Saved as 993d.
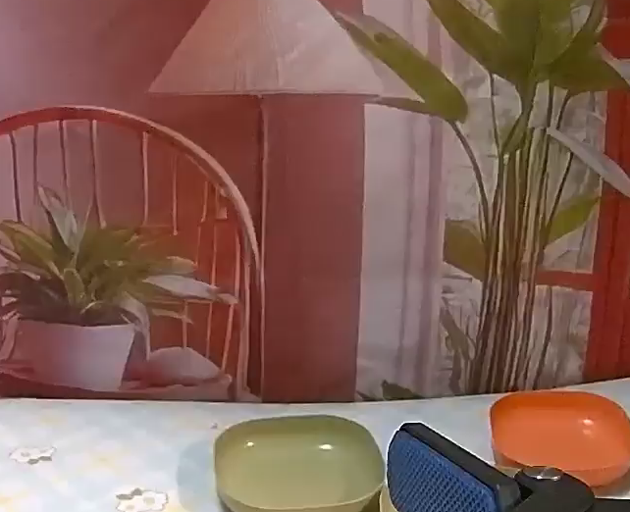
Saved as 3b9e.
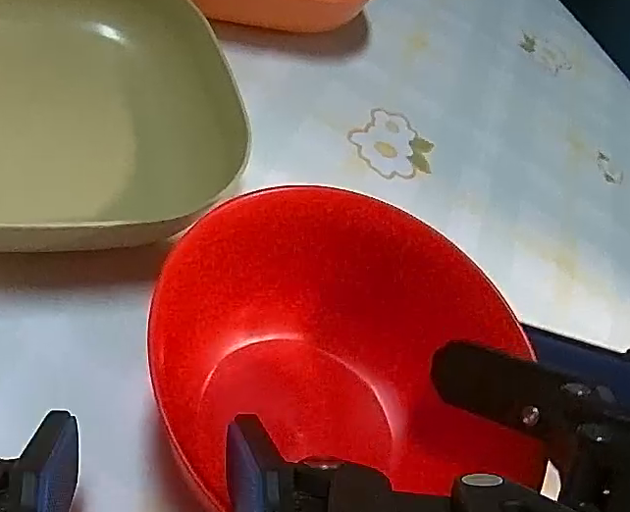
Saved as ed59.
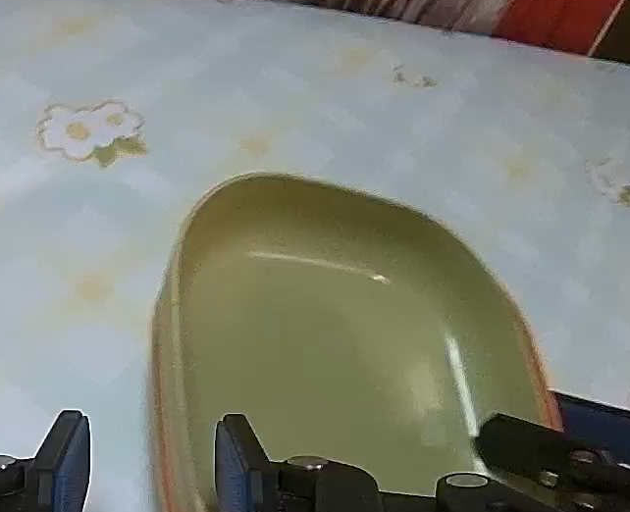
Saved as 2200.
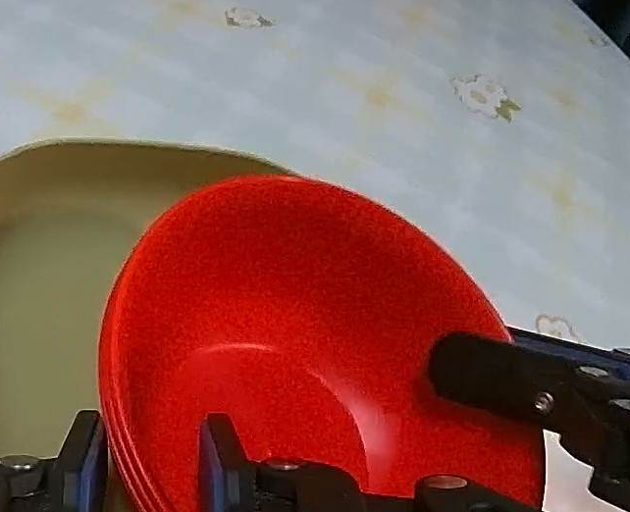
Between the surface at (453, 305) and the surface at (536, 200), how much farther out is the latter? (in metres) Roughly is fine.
0.14
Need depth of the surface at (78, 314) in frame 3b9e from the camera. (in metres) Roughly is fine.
0.21
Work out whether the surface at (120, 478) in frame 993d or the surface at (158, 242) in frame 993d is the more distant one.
surface at (158, 242) in frame 993d
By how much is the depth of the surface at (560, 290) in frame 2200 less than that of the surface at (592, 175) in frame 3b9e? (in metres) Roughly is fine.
0.08
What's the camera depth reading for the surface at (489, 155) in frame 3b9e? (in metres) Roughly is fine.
0.35
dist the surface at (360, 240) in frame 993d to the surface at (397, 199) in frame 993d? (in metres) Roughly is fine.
0.06
